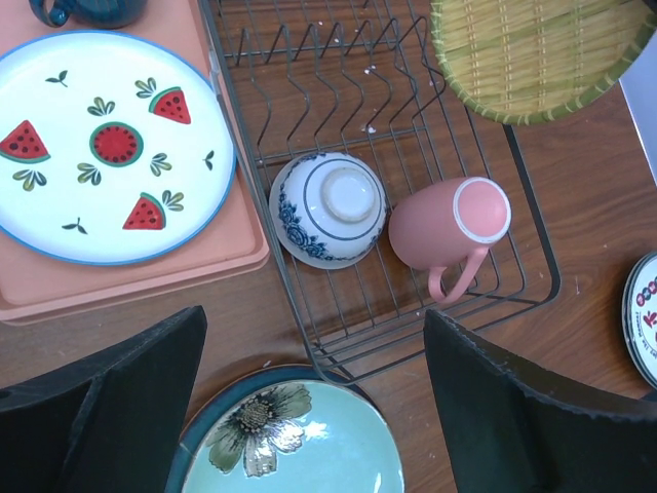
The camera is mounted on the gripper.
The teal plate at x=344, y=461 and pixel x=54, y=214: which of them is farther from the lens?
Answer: the teal plate at x=344, y=461
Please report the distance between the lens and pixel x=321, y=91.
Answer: 447 millimetres
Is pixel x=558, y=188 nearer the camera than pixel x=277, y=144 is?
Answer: no
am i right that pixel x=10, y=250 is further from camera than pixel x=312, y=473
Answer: no
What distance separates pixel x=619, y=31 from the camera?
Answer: 255 millimetres
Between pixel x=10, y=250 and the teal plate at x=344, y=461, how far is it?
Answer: 337 millimetres
